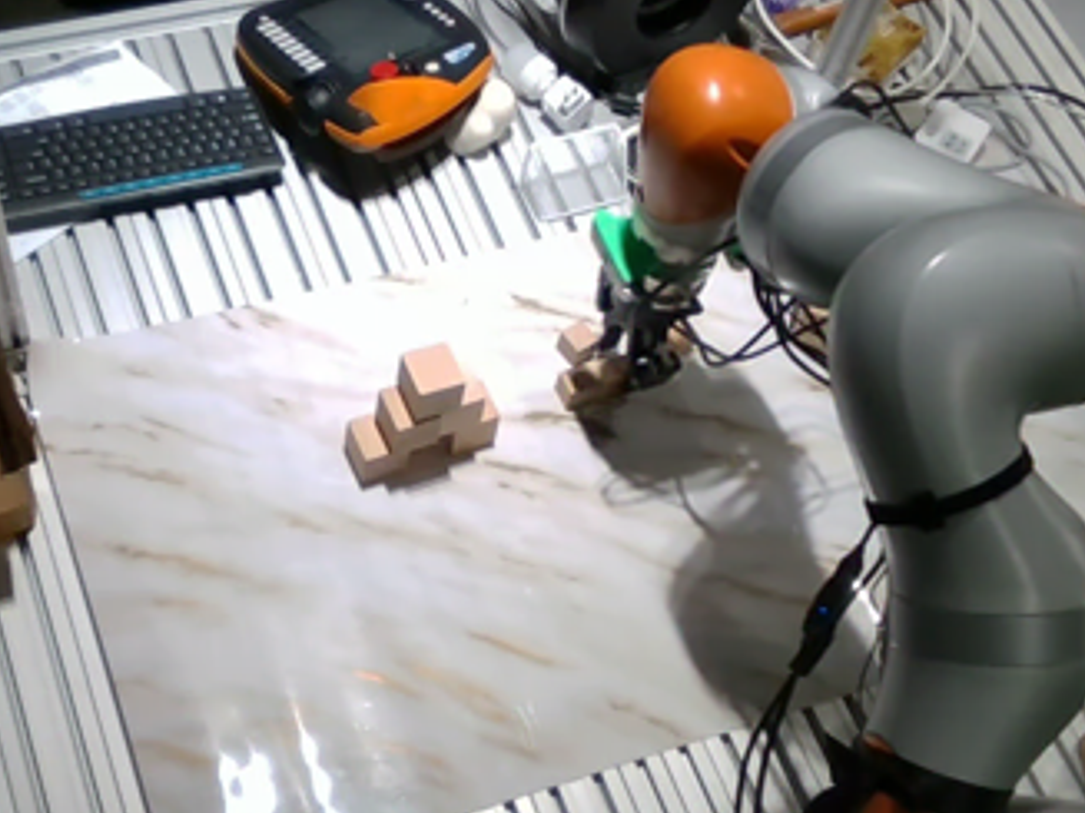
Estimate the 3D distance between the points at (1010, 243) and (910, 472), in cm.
14.6
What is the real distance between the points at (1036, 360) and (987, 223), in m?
0.09
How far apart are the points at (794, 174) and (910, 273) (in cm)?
20.6
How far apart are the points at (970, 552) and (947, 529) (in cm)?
2.0
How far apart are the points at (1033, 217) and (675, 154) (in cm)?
36.8
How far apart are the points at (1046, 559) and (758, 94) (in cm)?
48.0
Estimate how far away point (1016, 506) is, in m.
0.92
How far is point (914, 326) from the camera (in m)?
0.89
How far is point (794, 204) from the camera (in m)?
1.06
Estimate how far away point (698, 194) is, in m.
1.25
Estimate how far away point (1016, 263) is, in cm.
88.8
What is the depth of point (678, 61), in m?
1.22
